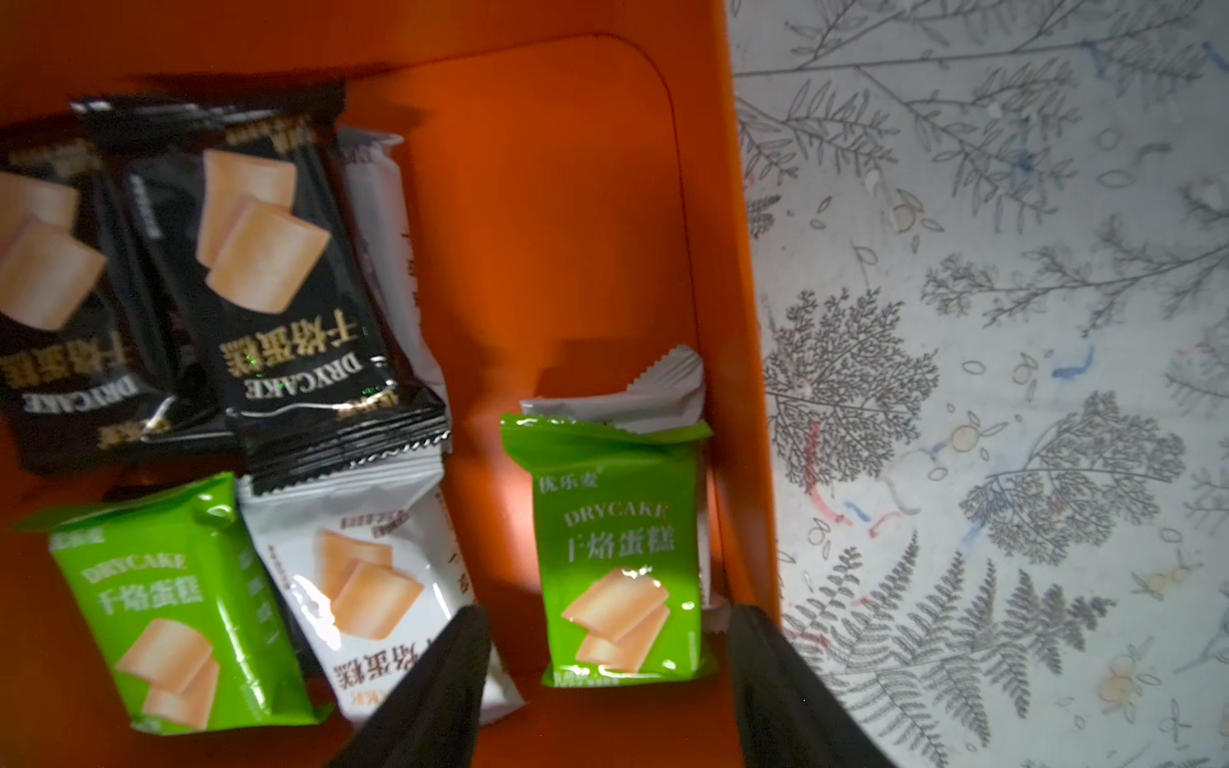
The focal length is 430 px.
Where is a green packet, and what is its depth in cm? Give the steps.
Position in the image: (612, 478)
Edge pixels: (606, 426), (610, 686)
Span in the image = sqrt((610 - 606)^2 + (686 - 426)^2) = 260 px
Actual span ≈ 7.1 cm
Depth = focal length * actual span / span in the image = 430 * 7.1 / 260 = 11.7 cm
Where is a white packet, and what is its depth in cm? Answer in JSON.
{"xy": [369, 513], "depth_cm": 11.1}
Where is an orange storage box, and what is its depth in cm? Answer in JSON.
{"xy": [561, 110], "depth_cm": 12.2}
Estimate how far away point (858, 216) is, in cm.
13.0
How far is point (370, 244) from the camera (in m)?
0.109
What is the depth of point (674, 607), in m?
0.118
